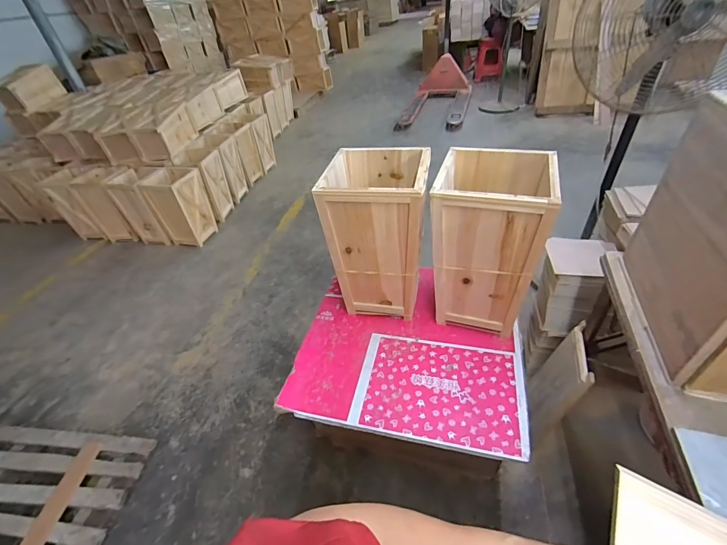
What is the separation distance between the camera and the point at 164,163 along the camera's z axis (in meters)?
2.129

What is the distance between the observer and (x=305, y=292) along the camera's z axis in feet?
5.906

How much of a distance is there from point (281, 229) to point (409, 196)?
1627mm

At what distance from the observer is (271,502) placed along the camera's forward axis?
41.39 inches

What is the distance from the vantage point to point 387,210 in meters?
0.811

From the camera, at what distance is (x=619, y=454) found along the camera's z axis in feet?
3.485

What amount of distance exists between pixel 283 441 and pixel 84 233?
2025 mm

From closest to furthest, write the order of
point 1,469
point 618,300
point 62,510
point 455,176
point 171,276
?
point 618,300
point 455,176
point 62,510
point 1,469
point 171,276

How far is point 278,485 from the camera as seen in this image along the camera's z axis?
108.9 centimetres

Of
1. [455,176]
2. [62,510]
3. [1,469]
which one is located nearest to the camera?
[455,176]

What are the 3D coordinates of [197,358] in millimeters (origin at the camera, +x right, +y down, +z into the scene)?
(-725, 374, 1516)

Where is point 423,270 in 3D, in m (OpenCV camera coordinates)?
(0.207, -0.010, 1.191)

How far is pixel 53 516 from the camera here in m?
1.001

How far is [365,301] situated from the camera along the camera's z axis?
1.050m

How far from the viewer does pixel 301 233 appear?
2146 mm

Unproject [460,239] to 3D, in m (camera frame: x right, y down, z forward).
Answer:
(0.228, -0.078, 0.812)

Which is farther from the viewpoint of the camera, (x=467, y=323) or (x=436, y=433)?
(x=467, y=323)

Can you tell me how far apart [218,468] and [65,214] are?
6.555 ft

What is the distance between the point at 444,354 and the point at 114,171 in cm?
229.4

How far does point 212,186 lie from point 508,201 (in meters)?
2.016

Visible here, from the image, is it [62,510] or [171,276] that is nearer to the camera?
[62,510]

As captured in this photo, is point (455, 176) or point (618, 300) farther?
point (455, 176)

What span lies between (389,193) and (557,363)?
2.309 feet
